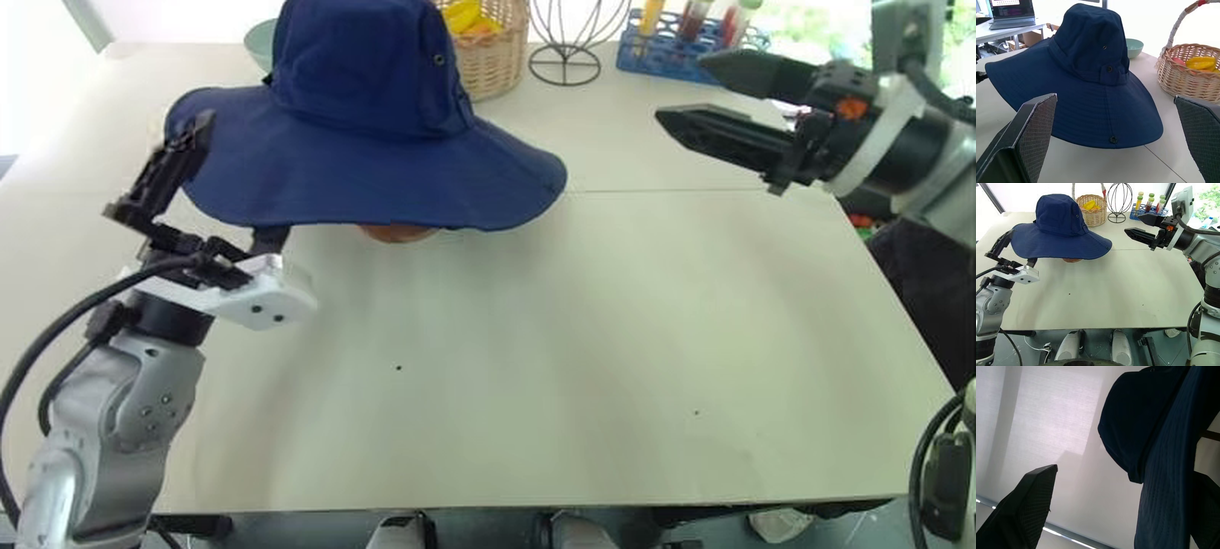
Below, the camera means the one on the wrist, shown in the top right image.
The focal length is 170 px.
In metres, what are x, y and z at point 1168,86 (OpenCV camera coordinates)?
(0.203, -0.015, 0.497)

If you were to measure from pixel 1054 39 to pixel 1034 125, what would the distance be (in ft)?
0.81

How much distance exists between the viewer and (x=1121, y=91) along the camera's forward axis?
0.28 meters

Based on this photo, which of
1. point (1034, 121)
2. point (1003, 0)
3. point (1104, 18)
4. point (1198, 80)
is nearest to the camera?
point (1034, 121)

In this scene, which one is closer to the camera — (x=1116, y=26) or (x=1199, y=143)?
(x=1199, y=143)

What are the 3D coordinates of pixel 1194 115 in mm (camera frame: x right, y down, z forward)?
(48, 12, 85)

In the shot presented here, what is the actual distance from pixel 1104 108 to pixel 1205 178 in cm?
16.9

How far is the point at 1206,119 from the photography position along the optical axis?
0.247 ft

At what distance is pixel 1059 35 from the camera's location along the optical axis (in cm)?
27.7

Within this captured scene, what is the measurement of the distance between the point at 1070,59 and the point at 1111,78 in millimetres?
71

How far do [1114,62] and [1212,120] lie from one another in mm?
214

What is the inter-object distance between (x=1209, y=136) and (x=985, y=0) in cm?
154.6

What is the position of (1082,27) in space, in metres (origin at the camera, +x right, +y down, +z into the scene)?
(-0.022, -0.096, 0.253)

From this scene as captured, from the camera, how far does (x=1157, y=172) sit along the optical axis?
12.15 inches

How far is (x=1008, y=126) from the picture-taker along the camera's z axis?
0.211 feet

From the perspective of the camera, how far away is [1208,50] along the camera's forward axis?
0.56 metres

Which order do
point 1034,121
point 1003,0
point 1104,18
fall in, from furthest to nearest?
point 1003,0 → point 1104,18 → point 1034,121

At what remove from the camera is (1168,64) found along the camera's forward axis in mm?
498

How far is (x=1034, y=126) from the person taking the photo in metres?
0.07

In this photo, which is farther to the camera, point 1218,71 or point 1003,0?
point 1003,0

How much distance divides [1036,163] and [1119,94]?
0.675 ft

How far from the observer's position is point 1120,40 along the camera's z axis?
0.27m

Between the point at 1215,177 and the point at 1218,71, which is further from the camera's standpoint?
the point at 1218,71
